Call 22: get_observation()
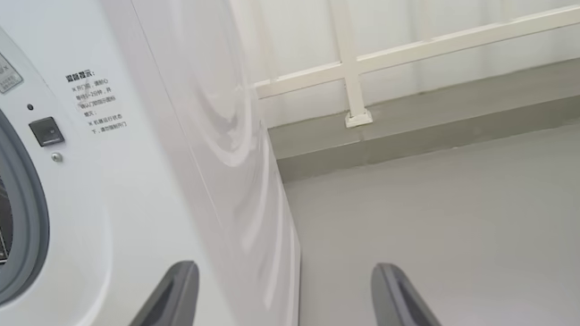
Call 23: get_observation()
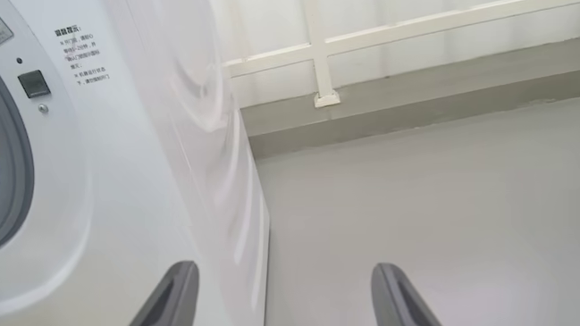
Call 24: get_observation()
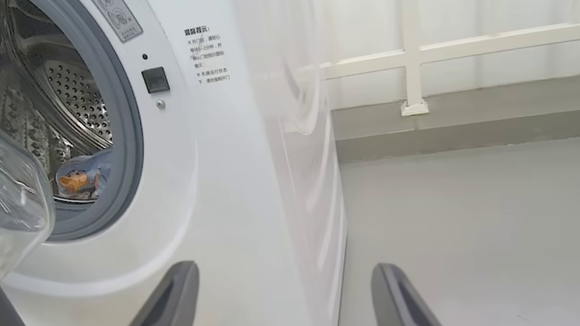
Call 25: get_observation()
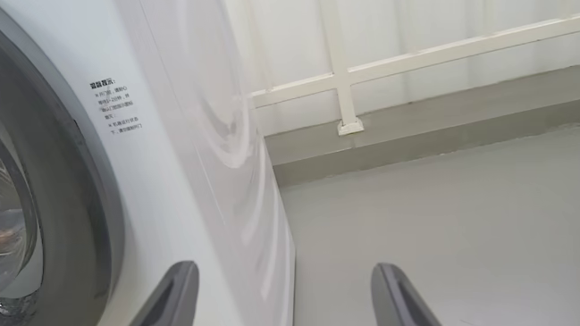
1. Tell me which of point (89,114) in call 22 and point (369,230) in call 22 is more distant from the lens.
point (369,230) in call 22
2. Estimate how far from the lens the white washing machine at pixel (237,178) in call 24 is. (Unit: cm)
around 43.6 centimeters
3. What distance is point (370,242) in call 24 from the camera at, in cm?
around 91.9 centimeters
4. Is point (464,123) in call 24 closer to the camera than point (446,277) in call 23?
no
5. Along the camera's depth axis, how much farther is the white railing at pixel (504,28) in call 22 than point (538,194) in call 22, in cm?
around 32.5 centimeters
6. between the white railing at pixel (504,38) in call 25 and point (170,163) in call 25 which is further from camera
the white railing at pixel (504,38) in call 25
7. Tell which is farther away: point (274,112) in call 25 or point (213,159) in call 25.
point (274,112) in call 25
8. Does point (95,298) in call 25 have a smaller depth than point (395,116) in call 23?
yes
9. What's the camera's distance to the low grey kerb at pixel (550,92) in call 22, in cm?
around 117.9 centimeters
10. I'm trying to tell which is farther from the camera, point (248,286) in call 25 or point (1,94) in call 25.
point (248,286) in call 25
